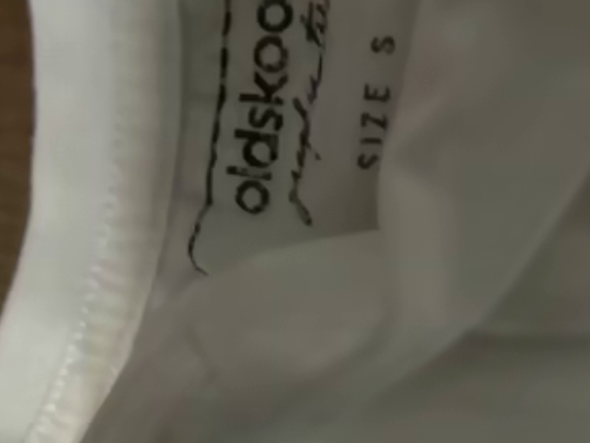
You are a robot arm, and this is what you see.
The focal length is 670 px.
the ribbed collar at pixel (85, 206) camera distance (m) = 0.106
depth of the neck label at pixel (277, 103) (m) = 0.099
the spot at (525, 48) camera range (m) = 0.090
lens-to-spot at (302, 255) distance (m) = 0.102
range the neck label at pixel (277, 103) to the ribbed collar at pixel (85, 206) (m) = 0.034
the spot at (183, 44) distance from lens (m) = 0.099
the spot at (58, 325) depth estimate (m) = 0.112
